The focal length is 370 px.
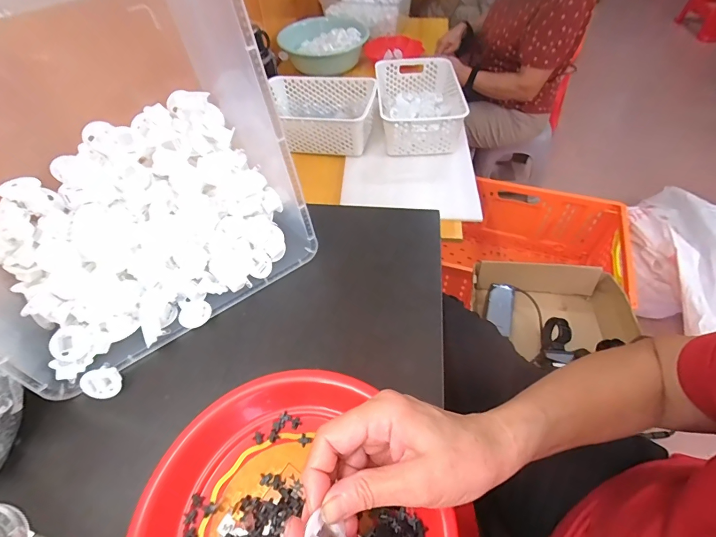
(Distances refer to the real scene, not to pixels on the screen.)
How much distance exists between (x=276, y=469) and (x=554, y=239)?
4.136 ft

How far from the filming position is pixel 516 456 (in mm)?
232

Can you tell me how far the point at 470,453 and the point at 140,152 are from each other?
16.19 inches

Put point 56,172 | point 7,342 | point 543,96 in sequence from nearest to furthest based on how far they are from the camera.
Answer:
point 7,342 < point 56,172 < point 543,96

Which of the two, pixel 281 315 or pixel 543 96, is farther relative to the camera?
pixel 543 96

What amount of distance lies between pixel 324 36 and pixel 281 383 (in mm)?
1280

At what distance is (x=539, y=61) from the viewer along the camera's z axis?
1.02 meters

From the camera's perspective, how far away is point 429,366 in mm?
356

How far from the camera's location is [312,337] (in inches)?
15.71

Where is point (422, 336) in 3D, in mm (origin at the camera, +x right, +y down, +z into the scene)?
(65, 69, 376)

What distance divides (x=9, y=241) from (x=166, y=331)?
16.8 cm

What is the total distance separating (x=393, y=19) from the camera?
53.37 inches

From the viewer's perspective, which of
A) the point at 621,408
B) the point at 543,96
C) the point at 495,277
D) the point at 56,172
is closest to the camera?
the point at 621,408

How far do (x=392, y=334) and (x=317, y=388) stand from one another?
97mm

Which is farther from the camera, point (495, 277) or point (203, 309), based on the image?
point (495, 277)

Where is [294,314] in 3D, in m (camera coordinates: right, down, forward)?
(-0.070, 0.051, 0.413)

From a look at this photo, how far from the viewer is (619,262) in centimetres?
103.9

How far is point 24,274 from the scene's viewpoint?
366mm

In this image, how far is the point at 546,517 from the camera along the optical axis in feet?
1.54

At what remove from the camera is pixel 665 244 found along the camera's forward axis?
102.5 centimetres

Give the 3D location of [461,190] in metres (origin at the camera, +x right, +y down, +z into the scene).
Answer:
(0.242, -0.182, 0.870)

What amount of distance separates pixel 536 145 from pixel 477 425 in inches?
56.63

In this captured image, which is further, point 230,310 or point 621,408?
point 230,310
